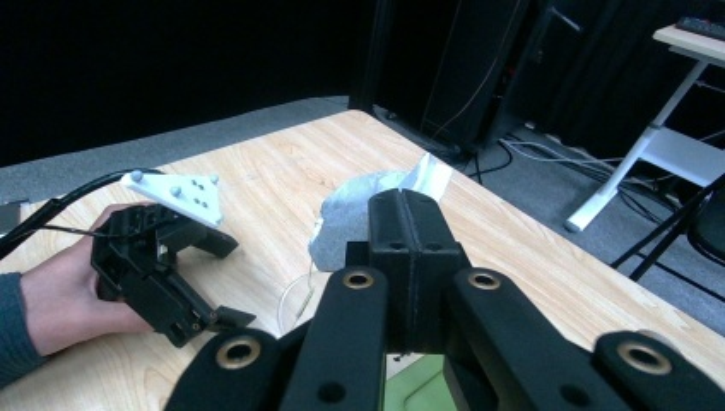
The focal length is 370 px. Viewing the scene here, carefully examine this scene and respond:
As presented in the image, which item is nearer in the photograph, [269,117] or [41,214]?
[41,214]

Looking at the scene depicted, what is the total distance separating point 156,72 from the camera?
4.315ft

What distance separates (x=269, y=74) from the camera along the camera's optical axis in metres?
1.646

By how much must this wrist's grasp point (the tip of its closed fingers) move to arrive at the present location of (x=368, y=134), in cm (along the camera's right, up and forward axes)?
(0.2, 12.6, 51.8)

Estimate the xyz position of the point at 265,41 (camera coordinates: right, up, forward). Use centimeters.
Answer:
(-40.1, 68.0, 154.6)

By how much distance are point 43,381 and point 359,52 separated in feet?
4.783

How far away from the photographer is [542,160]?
1.940m

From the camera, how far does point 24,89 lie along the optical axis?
3.578ft

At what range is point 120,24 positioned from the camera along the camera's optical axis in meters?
1.161

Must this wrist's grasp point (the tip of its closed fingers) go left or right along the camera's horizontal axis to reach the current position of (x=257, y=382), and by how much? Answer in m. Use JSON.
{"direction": "left", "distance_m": 0.023}

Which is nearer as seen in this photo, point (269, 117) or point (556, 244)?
point (556, 244)

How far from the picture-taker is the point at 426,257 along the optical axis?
80 millimetres

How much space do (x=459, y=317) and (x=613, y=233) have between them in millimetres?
1791

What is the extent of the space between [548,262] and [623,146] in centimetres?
175.0

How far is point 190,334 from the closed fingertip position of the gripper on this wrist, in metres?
0.218

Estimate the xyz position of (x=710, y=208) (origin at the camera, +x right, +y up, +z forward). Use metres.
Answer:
(0.883, -0.008, 0.935)

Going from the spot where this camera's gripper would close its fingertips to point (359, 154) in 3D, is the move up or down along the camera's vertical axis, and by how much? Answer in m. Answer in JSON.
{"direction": "up", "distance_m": 0.084}

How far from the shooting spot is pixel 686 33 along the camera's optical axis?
3.711 ft

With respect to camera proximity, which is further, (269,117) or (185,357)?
(269,117)

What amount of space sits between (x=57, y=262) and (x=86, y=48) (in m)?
1.194

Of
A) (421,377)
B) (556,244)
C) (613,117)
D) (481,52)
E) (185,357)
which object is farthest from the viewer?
(613,117)

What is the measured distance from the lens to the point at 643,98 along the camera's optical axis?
5.518 ft

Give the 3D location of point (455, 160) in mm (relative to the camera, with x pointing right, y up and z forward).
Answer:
(429, 205, 1701)

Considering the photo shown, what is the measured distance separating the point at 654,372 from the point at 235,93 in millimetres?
1716

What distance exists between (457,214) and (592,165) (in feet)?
5.662

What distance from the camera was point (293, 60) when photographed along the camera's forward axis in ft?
5.569

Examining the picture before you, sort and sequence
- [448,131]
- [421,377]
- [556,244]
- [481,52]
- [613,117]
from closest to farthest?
[421,377] → [556,244] → [481,52] → [448,131] → [613,117]
